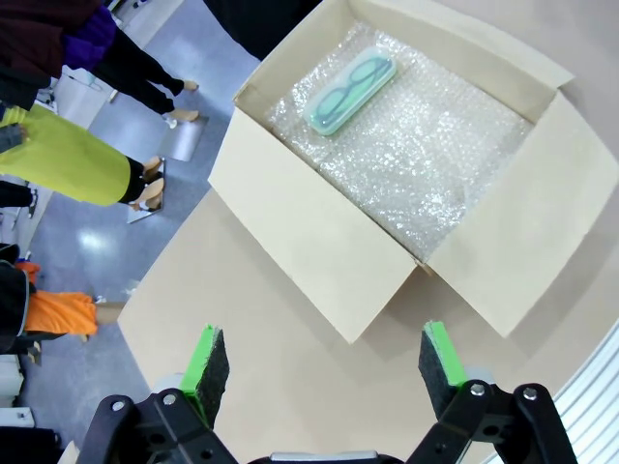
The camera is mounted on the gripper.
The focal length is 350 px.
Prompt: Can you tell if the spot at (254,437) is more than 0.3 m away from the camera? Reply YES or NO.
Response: YES

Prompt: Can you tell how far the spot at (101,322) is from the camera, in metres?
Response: 1.52 m

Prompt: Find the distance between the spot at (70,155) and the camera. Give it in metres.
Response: 1.46 m

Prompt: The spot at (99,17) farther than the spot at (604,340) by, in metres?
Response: 0.91 m

